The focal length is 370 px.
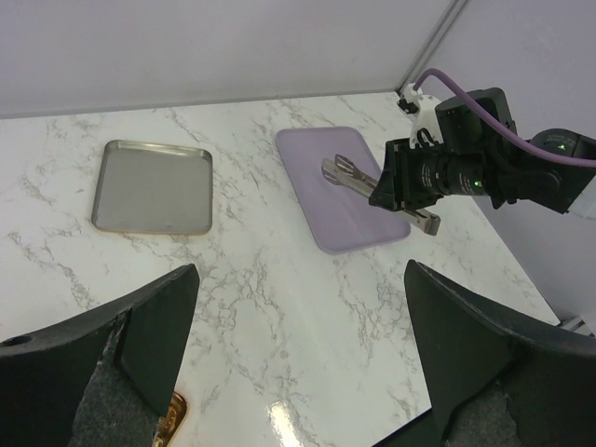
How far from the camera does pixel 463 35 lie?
2.865 feet

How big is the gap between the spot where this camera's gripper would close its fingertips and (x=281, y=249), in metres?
0.503

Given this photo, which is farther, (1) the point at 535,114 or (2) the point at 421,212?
(1) the point at 535,114

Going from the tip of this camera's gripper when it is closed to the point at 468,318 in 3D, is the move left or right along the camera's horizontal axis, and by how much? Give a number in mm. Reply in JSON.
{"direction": "right", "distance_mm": 43}

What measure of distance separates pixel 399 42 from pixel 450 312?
0.948 meters

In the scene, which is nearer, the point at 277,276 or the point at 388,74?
the point at 277,276

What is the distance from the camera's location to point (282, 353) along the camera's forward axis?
55.7cm

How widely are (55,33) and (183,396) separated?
56.6cm

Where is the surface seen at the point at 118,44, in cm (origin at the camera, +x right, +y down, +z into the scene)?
(-31.1, -30.5, 60.8)

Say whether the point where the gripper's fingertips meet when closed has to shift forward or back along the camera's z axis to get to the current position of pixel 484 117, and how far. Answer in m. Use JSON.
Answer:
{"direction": "forward", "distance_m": 0.217}

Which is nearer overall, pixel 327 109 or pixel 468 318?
pixel 468 318

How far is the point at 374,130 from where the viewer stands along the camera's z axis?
0.904m

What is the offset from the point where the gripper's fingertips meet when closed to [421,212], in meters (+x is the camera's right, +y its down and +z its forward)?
(0.168, -0.036, 0.364)

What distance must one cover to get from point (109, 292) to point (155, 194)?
0.610ft

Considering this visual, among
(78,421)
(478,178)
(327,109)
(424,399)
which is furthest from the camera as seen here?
(327,109)

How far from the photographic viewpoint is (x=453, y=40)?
0.895 metres

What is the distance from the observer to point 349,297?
2.107ft

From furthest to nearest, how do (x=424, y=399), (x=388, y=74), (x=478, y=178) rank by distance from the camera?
(x=388, y=74) → (x=424, y=399) → (x=478, y=178)

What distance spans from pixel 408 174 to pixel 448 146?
79mm

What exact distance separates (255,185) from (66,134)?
0.342 meters

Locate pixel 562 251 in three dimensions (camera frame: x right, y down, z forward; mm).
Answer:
(566, 58, 789)

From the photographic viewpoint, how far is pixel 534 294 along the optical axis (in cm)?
78.6

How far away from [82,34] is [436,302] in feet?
2.248

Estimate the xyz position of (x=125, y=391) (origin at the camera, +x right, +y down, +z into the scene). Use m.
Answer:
(-0.044, 0.041, 0.088)

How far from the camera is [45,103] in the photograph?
25.17 inches

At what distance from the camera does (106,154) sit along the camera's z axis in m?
0.636

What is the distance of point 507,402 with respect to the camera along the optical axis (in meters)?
0.074
